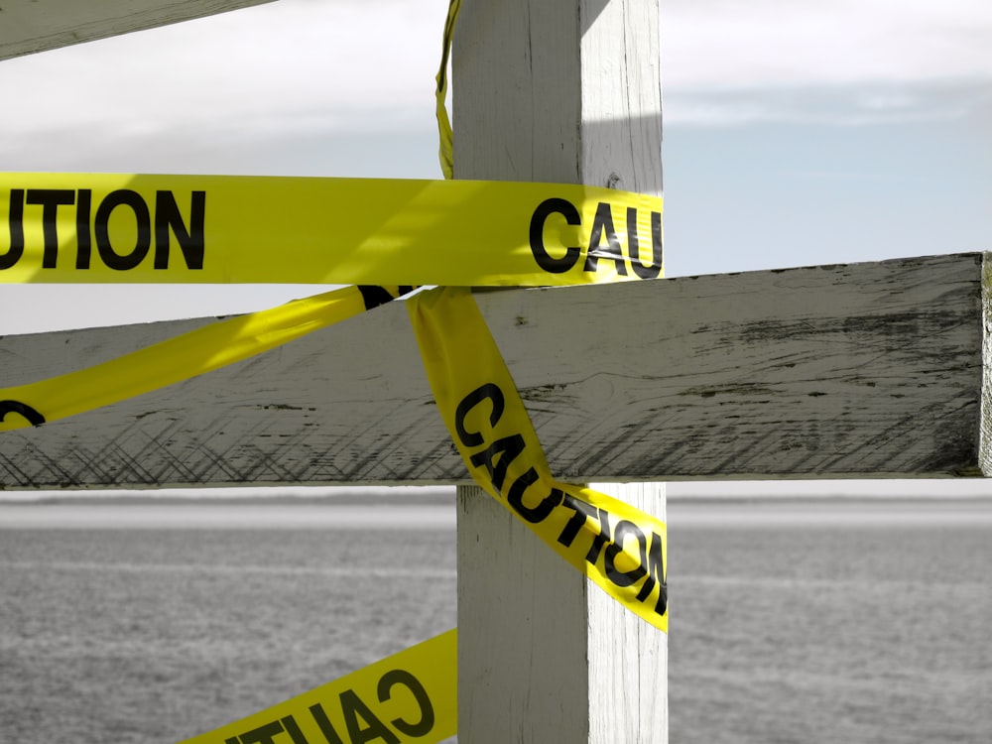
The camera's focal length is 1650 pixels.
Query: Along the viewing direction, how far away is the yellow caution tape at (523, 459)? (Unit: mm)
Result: 1145 mm from the camera.
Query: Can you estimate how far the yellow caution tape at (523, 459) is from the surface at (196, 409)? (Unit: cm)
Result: It's about 28.1 cm.
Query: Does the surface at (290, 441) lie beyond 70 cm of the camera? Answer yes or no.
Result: yes
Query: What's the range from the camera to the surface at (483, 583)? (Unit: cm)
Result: Somewhere near 124.9 cm.
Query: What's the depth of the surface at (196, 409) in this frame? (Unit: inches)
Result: It's roughly 50.0 in from the lens.
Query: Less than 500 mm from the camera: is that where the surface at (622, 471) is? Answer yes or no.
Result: no
